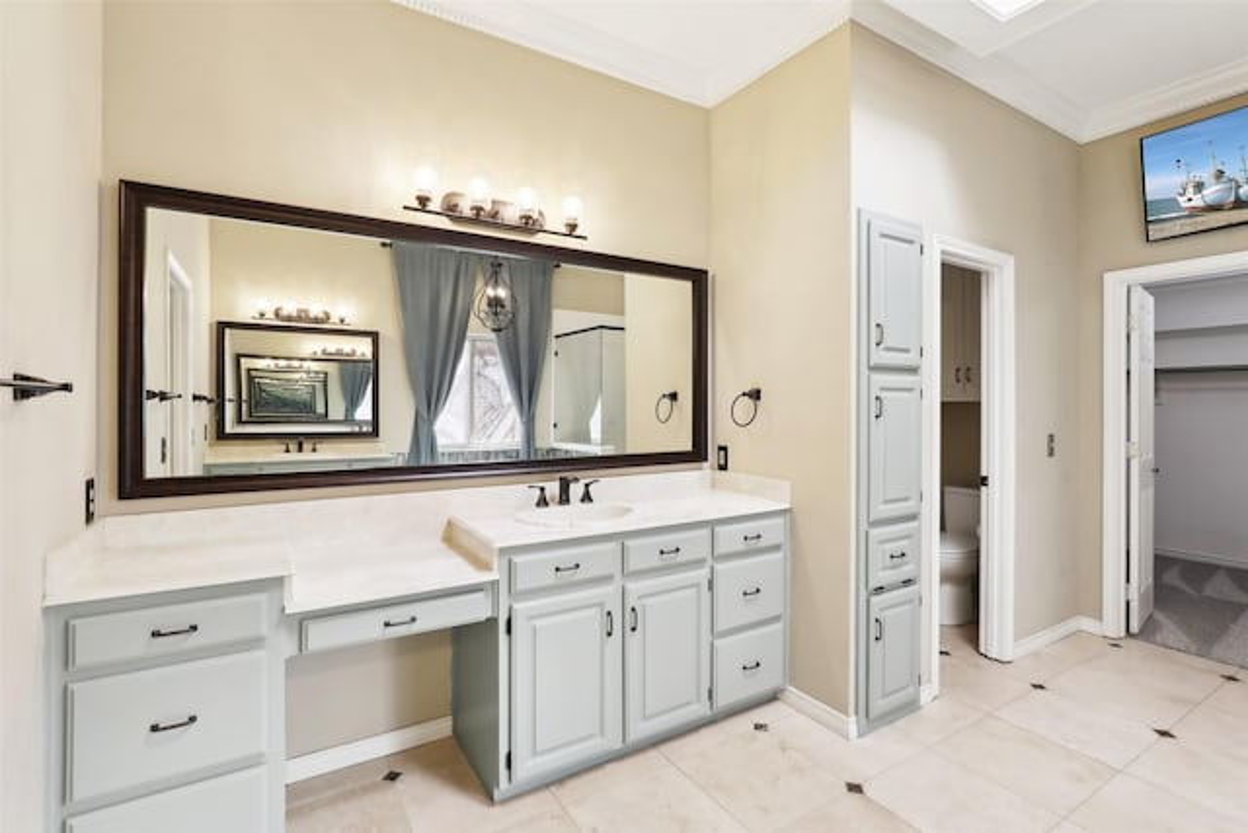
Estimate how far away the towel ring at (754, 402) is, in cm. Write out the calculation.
Edges: (746, 389), (745, 428)
Physical size ~ 18.9 cm
Size in the image = sqrt((746 - 745)**2 + (428 - 389)**2) = 39 px
Focal length ~ 600 px
Distance from the camera = focal length * physical size / size in the image = 600 * 18.9 / 39 = 290.8 cm
